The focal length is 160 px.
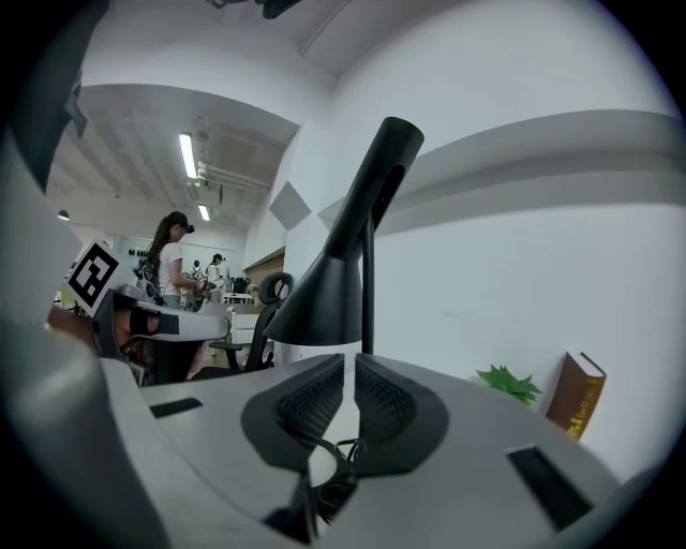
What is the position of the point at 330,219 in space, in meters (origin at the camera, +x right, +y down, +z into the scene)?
(-0.078, -0.293, 0.843)

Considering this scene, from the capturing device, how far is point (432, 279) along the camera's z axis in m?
0.47

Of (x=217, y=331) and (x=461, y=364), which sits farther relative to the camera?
(x=461, y=364)

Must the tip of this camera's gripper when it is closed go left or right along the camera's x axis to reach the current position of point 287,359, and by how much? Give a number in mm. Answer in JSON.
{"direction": "left", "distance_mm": 321}

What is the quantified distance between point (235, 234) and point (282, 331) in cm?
533.8

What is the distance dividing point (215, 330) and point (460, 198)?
0.64 meters

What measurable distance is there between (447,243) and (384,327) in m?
0.37

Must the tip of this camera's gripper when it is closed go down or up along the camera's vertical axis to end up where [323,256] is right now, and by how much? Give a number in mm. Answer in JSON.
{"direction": "up", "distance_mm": 70}

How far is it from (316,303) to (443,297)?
1.418 feet

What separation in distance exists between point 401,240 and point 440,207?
0.18 meters

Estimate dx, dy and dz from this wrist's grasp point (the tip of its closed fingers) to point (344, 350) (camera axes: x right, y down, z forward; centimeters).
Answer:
(0.4, 31.1, 62.3)

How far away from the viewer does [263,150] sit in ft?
6.84

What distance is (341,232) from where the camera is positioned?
0.493 feet

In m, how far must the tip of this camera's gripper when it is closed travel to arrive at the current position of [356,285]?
0.07

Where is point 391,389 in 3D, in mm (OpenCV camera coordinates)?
(24, 59, 71)

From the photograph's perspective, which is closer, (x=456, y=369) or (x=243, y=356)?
(x=456, y=369)

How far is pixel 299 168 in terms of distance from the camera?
748mm

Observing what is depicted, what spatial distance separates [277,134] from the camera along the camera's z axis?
884 millimetres

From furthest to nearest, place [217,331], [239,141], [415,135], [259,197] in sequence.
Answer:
1. [259,197]
2. [239,141]
3. [217,331]
4. [415,135]

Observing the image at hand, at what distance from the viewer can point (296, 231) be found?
0.93m

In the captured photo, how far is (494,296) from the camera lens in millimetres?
328

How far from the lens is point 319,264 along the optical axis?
156 mm

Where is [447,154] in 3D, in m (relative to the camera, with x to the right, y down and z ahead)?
(0.271, -0.315, 0.330)

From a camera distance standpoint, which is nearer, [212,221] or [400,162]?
[400,162]

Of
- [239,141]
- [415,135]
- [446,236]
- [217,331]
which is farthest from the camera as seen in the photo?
[239,141]

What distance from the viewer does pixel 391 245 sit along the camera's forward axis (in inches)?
23.90

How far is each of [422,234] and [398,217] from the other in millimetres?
134
